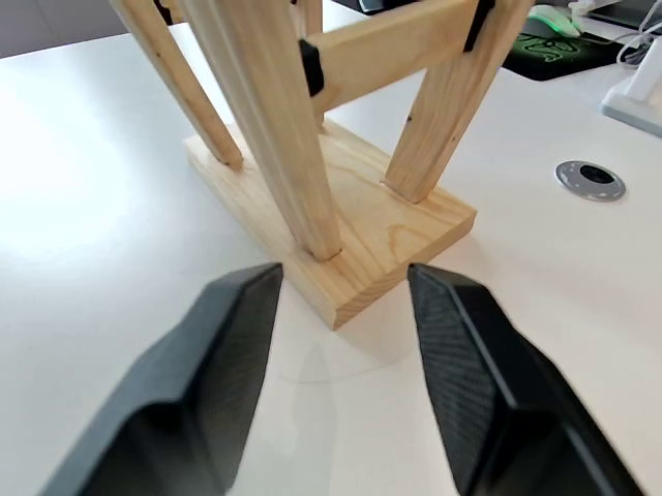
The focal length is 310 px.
### If I'm looking through this camera, how far away is the spot at pixel (500, 317)?
around 6.6 cm

### Please tell me whether the spot at pixel (108, 347) or the spot at pixel (344, 428) is farther from the camera.
the spot at pixel (108, 347)

### How far off is the spot at pixel (42, 171) from whoever took this picture?
around 30.7 cm

### For this image, determine the depth of the spot at pixel (343, 318).
around 18.7 cm

### What depth would a depth sensor at the camera report for the spot at pixel (292, 451)?
around 14.9 cm

